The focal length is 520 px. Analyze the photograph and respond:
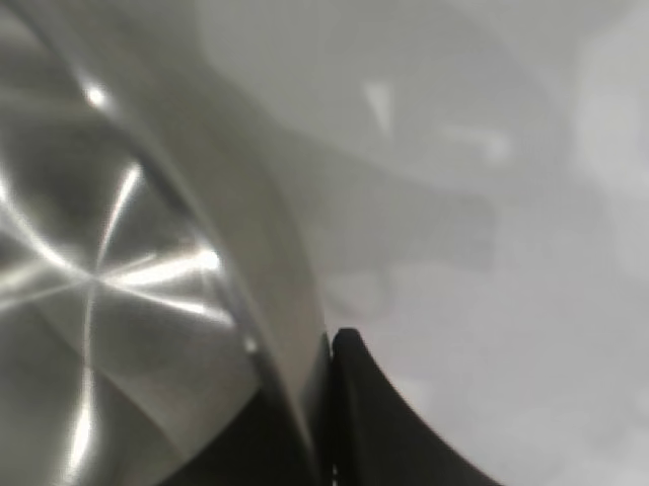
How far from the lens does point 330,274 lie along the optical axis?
176 millimetres

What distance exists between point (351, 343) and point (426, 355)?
0.072 meters

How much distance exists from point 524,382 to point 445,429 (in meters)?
0.033

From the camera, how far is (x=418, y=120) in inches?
6.12

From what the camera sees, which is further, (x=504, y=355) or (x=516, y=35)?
(x=504, y=355)

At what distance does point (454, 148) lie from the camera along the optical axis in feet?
0.507

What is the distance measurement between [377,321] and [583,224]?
70 mm

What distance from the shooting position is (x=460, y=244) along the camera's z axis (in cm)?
16.2

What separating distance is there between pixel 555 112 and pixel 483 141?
2.0 centimetres

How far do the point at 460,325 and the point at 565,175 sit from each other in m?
0.056

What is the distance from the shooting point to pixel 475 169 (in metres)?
0.155

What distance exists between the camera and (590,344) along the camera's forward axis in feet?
0.523

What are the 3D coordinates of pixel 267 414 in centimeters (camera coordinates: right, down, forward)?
(-1.0, 2.9, 8.4)

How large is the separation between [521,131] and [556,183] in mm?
18

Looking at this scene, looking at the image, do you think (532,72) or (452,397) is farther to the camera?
(452,397)

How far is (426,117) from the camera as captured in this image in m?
0.154

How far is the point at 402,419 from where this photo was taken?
0.275ft

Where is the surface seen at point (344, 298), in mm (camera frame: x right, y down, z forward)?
(6, 23, 177)

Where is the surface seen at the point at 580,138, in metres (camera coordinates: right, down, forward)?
(0.070, -0.026, 0.145)

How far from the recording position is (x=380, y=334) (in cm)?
17.8

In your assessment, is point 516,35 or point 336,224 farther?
point 336,224
